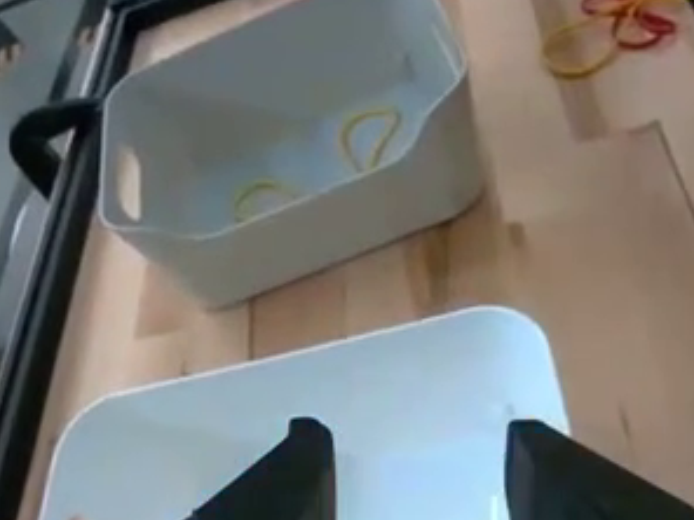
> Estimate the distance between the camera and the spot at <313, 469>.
Close to 3.4 in.
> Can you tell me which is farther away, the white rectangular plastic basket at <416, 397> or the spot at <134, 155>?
The spot at <134, 155> is more distant.
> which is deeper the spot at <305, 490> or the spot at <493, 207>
It's the spot at <493, 207>.
